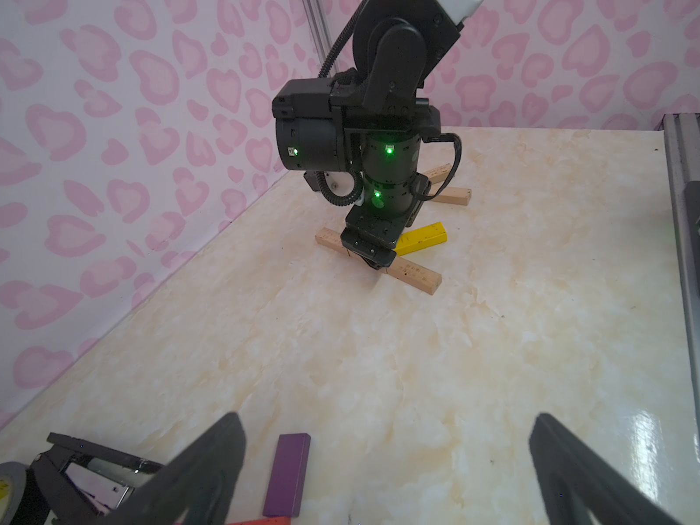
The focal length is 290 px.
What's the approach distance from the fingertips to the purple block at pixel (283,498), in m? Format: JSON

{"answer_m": 0.08}

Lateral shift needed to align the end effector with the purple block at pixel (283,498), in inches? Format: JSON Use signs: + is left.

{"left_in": 4}

